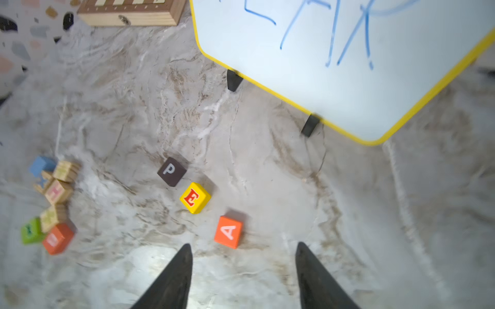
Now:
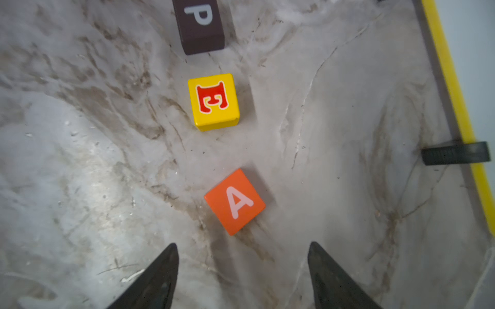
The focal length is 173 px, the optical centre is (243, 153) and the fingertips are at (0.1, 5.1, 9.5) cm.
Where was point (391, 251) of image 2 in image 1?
[326, 192]
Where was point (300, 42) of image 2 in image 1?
[214, 138]
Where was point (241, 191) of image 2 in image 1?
[226, 225]
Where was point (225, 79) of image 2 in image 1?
[192, 185]
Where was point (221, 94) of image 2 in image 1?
[194, 193]
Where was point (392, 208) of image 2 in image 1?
[310, 171]
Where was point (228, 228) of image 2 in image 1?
[232, 246]
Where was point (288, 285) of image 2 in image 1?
[284, 253]
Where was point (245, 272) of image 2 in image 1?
[258, 263]
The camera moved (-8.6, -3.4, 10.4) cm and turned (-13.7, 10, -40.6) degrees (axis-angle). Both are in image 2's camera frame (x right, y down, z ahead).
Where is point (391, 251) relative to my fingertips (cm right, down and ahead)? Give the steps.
Same point in image 1: (326, 192)
Lens distortion: small
Without the rotation = (326, 192) rotated by (13.7, -10, 40.6) degrees = (264, 182)
Parallax in x = 264 − 391 = -127 px
Pixels from centre = 264 − 243 = 21 px
Depth = (focal length × move right − pixels from centre × move ahead) / parallax = (173 × (-8.6) − 21 × 10.4) / (-127) = (-1487.8 − 218.4) / (-127) = -1706.2 / (-127) = 13.4 cm
Right of the camera ≈ 11.5 cm
Down from the camera ≈ 7.1 cm
Offset = (right, down, depth) − fingertips = (11.5, 7.1, 13.4) − (0.1, 5.1, 9.5) = (11.4, 2.0, 3.9) cm
Would closing now pinch that exact spot? no
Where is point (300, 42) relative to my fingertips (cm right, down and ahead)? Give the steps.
Same point in image 1: (214, 138)
Lens distortion: small
Without the rotation = (214, 138) rotated by (13.7, -10, 40.6) degrees = (215, 68)
Parallax in x = 215 − 300 = -85 px
Pixels from centre = 215 − 243 = -28 px
Depth = (focal length × move right − pixels from centre × move ahead) / parallax = (173 × (-8.6) − (-28) × 10.4) / (-85) = (-1487.8 − (-291.2)) / (-85) = -1196.6 / (-85) = 14.1 cm
Right of the camera ≈ 4.6 cm
Down from the camera ≈ -8.5 cm
Offset = (right, down, depth) − fingertips = (4.6, -8.5, 14.1) − (0.1, 5.1, 9.5) = (4.5, -13.6, 4.6) cm
Would closing now pinch that exact spot? no
